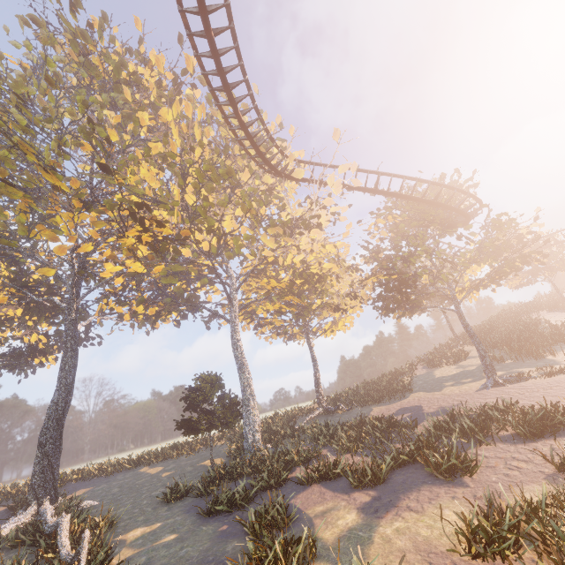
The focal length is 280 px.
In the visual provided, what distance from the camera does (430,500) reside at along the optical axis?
972cm

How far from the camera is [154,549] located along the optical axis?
37.0 feet

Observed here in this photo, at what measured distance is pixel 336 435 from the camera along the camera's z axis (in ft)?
65.3

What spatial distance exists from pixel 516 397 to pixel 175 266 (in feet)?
84.1

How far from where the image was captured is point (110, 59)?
24.4 m

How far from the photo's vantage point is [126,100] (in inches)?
927

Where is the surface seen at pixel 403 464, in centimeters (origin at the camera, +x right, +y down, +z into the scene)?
(550, 831, 1288)

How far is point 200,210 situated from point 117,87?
16580 millimetres

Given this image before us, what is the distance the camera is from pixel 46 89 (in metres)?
25.0

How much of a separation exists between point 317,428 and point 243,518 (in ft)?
41.3

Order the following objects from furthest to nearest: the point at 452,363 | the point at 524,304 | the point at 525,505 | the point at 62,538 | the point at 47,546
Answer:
1. the point at 524,304
2. the point at 452,363
3. the point at 47,546
4. the point at 62,538
5. the point at 525,505

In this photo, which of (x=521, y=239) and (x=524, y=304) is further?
(x=524, y=304)

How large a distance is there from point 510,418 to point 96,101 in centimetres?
2775

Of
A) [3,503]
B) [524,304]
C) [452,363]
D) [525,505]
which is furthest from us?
[524,304]

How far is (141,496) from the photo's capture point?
17766mm

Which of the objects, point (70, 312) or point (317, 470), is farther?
point (70, 312)

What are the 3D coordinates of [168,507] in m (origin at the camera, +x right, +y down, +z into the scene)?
(-6.23, 12.25, 15.41)

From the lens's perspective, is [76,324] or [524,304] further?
[524,304]

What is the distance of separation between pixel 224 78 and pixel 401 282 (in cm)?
2021

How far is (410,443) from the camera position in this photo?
43.4 feet

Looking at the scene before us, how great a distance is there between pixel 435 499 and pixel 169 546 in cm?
1028

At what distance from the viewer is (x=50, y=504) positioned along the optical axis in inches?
687

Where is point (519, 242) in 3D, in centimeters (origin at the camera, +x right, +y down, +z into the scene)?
(2061, -349, 2456)
